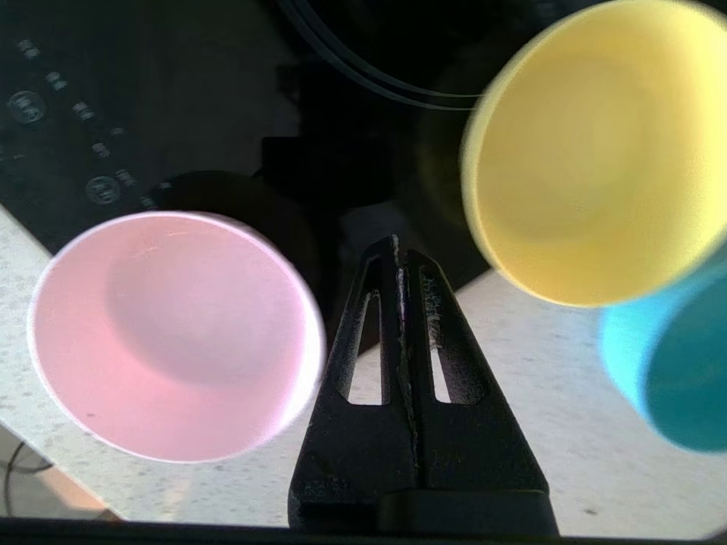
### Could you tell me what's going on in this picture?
A black gripper hovers over a speckled pale countertop and a glossy black cooktop, with pink, yellow and blue containers around it.

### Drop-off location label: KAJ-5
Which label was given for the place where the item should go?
The drop-off location label is KAJ-5.

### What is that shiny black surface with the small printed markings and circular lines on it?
It looks like a glass cooktop with touch controls.

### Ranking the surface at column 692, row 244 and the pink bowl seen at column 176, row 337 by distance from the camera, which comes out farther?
pink bowl seen at column 176, row 337

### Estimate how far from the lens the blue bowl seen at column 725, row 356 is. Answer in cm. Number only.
28.7

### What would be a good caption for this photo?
A gripper's view of colourful containers by a black cooktop.

